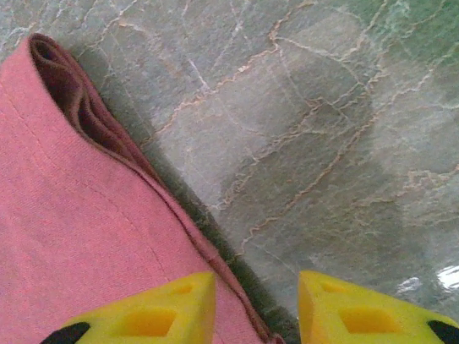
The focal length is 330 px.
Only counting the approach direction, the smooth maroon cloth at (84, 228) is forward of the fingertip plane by 0.018 metres.
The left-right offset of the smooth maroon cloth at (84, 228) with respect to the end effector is 0.056 metres to the left.
